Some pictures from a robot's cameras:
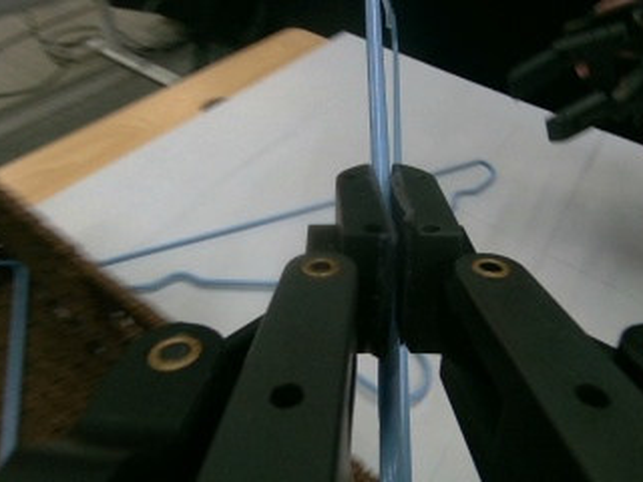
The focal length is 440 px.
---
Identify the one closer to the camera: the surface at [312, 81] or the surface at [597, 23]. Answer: surface at [597, 23]
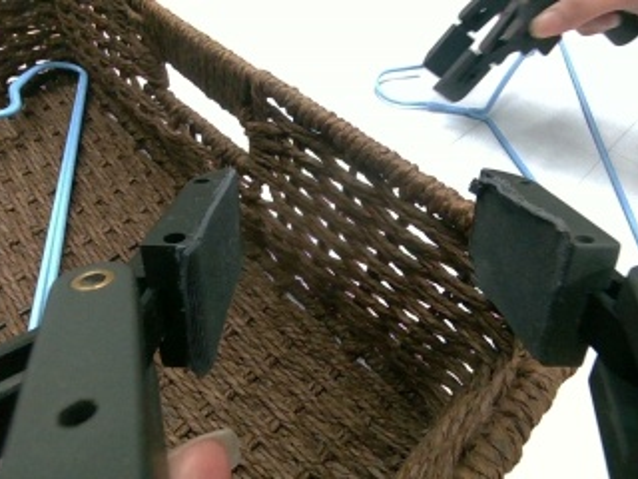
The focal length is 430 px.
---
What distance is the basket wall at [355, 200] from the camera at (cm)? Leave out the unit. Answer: 16.8
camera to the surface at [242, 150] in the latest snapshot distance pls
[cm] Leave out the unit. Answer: 21.9
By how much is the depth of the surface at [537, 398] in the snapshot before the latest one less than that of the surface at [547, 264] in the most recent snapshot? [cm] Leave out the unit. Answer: 3.2
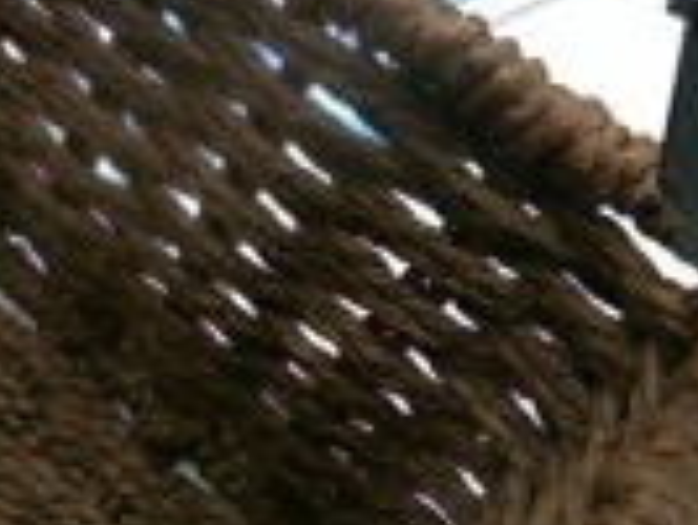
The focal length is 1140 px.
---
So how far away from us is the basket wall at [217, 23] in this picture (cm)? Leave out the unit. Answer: 14.9
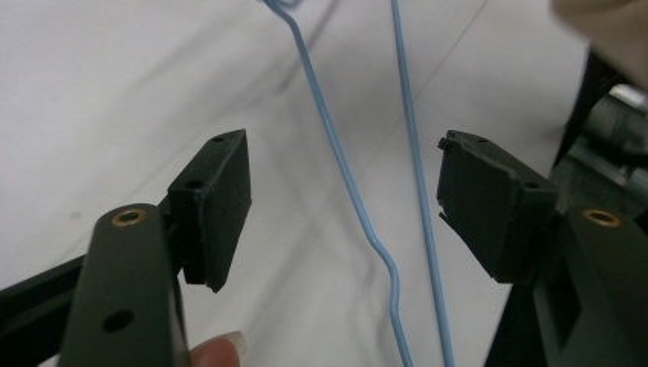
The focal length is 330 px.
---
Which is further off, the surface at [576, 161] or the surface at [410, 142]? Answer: surface at [576, 161]
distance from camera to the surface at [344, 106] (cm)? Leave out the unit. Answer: 22.2
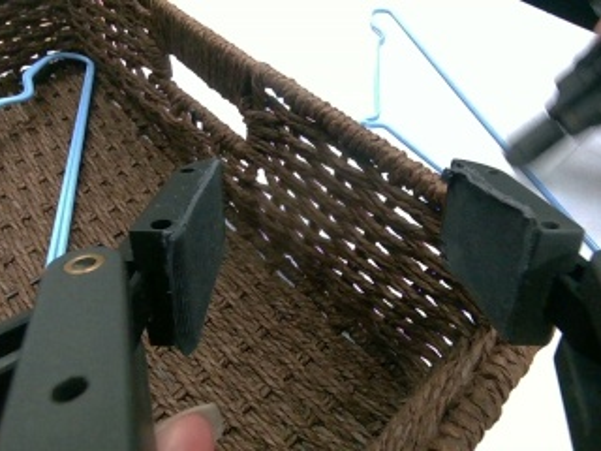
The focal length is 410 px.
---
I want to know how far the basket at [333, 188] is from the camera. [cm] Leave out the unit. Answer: 17.9
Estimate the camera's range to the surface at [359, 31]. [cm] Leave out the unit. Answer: 44.7
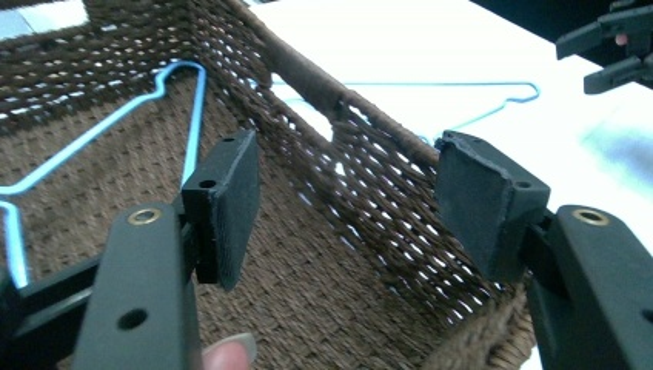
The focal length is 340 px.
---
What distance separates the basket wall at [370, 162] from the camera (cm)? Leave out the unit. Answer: 21.4
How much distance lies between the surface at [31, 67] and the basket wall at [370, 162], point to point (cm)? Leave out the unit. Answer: 29.9
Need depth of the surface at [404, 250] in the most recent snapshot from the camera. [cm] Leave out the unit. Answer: 21.9
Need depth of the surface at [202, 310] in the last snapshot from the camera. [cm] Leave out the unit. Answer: 21.7
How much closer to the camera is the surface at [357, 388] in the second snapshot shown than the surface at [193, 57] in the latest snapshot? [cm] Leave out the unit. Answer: 15.9
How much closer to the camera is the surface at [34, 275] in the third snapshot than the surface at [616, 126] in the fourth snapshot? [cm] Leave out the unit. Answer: 99.8
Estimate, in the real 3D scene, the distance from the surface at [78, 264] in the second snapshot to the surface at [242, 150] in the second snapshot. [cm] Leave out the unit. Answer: 11.2
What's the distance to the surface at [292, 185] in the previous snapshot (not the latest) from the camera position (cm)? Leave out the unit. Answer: 19.9
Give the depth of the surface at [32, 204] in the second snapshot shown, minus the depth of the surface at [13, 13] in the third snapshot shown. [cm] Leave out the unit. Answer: 8.9
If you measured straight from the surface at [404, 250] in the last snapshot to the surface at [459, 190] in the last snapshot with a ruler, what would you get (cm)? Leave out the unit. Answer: 12.5
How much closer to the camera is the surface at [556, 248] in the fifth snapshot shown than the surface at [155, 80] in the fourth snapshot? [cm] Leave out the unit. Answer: 12.6
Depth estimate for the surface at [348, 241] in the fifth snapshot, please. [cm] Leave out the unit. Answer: 18.4
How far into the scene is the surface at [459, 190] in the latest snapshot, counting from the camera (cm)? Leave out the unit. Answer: 10.1
